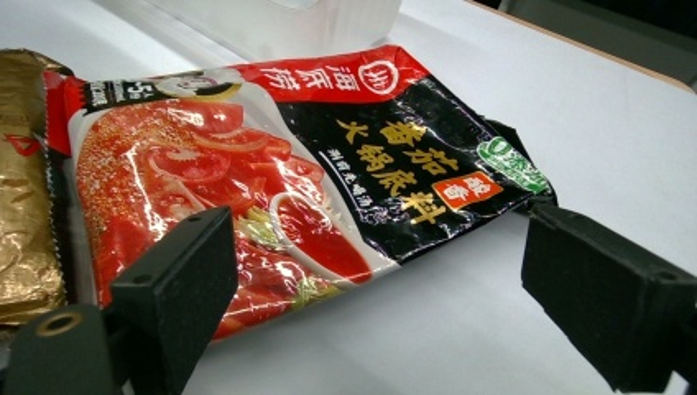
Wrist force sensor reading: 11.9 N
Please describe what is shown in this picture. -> Between two black gripper jaws, a glossy red and black food packet with Chinese writing and pictures of tomatoes lies on a white surface, with a gold packet to its left and a translucent container behind it.
What's the distance to the spot at pixel (x=480, y=97) from the camera position in mm? -> 275
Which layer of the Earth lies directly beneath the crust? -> The mantle
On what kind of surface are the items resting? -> A smooth white tabletop
I'd like to know the distance between the red packet seen at (x=272, y=165) and the spot at pixel (x=171, y=326). [mm] -> 100
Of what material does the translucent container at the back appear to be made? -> Plastic
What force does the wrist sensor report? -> The wrist sensor reports a force of 11.9 N.
